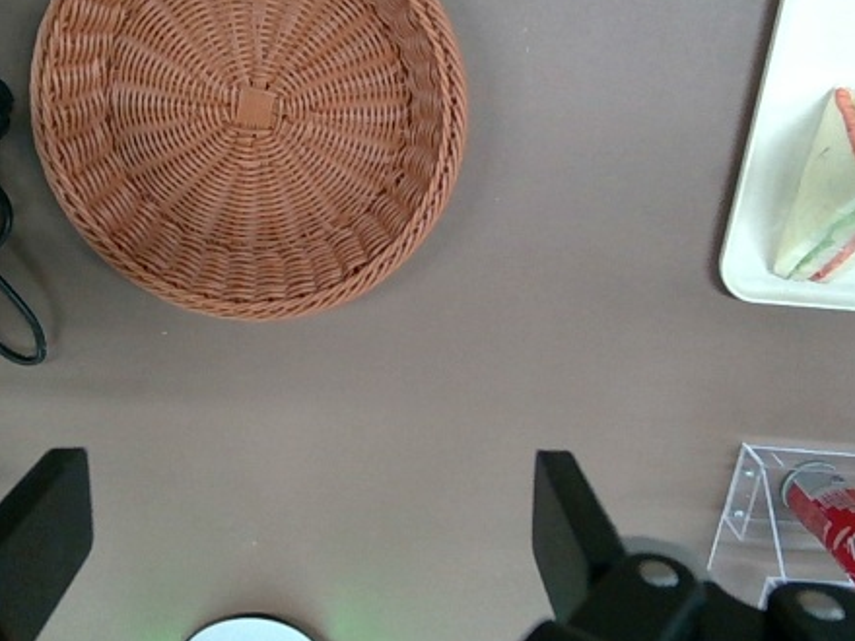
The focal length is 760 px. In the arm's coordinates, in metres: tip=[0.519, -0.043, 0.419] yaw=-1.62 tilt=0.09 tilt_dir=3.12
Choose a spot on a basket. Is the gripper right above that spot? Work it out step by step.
Basket: at (249, 105)
Going straight down, the gripper lands at: (353, 152)
Error right in the image ≈ -0.074 m
Error up in the image ≈ 0.035 m
Image right, in the arm's axes = (cos(yaw), sin(yaw)) = (cos(-1.62), sin(-1.62)) = (-0.049, -0.999)
Image up, in the arm's axes = (-sin(yaw), cos(yaw)) = (0.999, -0.049)
Move = error right × image right + error up × image up = -0.074 × (-0.049, -0.999) + 0.035 × (0.999, -0.049) = (0.039, 0.072) m
New position = tip + move = (0.519, -0.043) + (0.039, 0.072) = (0.558, 0.029) m
Distance to move = √(0.039² + 0.072²) = 0.082 m
Lined up (within 0.02 m)? 0.082 ≥ 0.02, so no
